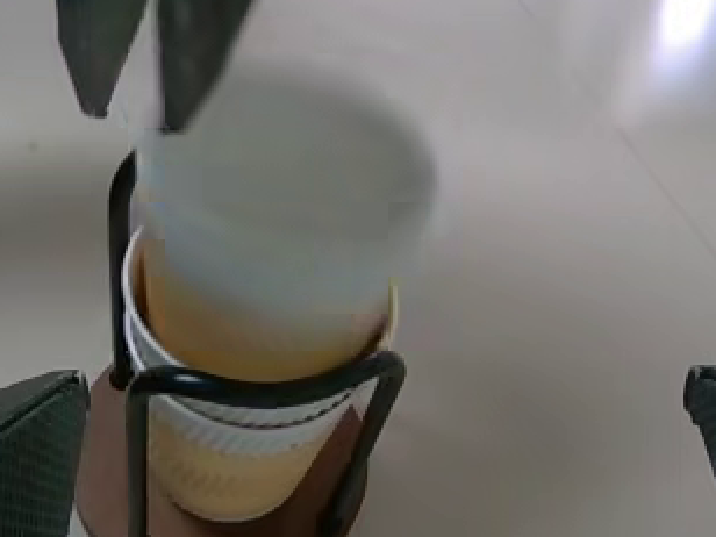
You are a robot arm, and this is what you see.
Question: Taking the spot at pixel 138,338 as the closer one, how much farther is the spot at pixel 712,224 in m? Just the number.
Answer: 0.217

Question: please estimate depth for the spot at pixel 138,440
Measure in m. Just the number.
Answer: 0.235

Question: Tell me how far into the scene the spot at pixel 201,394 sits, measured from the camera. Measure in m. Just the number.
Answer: 0.212

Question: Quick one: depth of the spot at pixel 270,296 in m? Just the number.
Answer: 0.191

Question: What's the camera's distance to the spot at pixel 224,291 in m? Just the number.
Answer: 0.192

